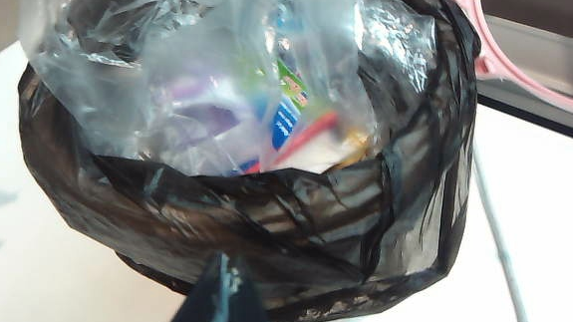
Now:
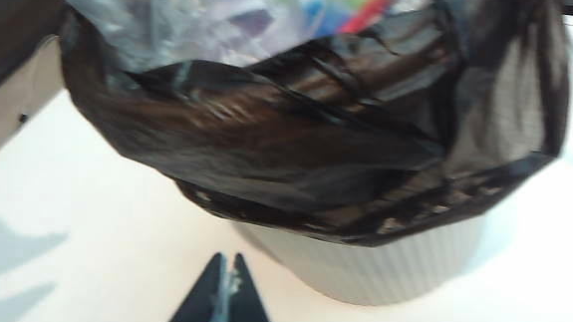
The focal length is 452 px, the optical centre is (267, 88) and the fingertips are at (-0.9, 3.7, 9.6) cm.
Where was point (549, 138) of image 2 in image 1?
[441, 259]
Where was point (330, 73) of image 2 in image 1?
[288, 211]
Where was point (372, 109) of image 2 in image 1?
[316, 246]
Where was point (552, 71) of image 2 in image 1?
[453, 206]
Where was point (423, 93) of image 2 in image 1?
[358, 238]
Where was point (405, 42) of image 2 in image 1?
[352, 195]
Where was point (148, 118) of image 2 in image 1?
[114, 217]
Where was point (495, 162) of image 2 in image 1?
[397, 272]
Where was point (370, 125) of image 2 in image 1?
[312, 257]
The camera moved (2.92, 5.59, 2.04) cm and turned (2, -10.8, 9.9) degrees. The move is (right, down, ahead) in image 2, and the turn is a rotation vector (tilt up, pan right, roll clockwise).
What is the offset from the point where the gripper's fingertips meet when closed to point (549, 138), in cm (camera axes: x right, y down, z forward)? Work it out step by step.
Match in image 1: (441, 259)
Lens distortion: small
With the camera's turn undone = (441, 259) rotated by (-2, 10.8, -9.9) degrees = (584, 252)
Disparity in y = 252 - 138 = 114 px
Pixels from centre = 252 - 88 = 164 px
Depth = (focal length * move down - pixels from centre * move ahead) / disparity = (452 * 5.59 - 164 * 2.04) / 114 = (2526.68 - 334.56) / 114 = 2192.12 / 114 = 19.2 cm
Right of the camera = (x - centre x) * depth / focal length = (549 - 267) * 19.2 / 452 = 12.0 cm
Down from the camera = (y - centre y) * depth / focal length = (138 - 88) * 19.2 / 452 = 2.1 cm
From the fingertips = (right, down, depth) - fingertips = (12.0, 2.1, 19.2) - (-0.9, 3.7, 9.6) = (12.9, -1.6, 9.6) cm
Between the fingers? no
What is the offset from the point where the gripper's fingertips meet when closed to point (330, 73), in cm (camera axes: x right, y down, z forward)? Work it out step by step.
Match in image 1: (288, 211)
Lens distortion: small
With the camera's turn undone = (288, 211) rotated by (-2, 10.8, -9.9) degrees = (399, 219)
Disparity in y = 219 - 73 = 146 px
Pixels from centre = 219 - 88 = 131 px
Depth = (focal length * move down - pixels from centre * move ahead) / disparity = (452 * 5.59 - 131 * 2.04) / 146 = (2526.68 - 267.24) / 146 = 2259.44 / 146 = 15.5 cm
Right of the camera = (x - centre x) * depth / focal length = (330 - 267) * 15.5 / 452 = 2.2 cm
Down from the camera = (y - centre y) * depth / focal length = (73 - 88) * 15.5 / 452 = -0.5 cm
From the fingertips = (right, down, depth) - fingertips = (2.2, -0.5, 15.5) - (-0.9, 3.7, 9.6) = (3.1, -4.2, 5.9) cm
Between the fingers? no
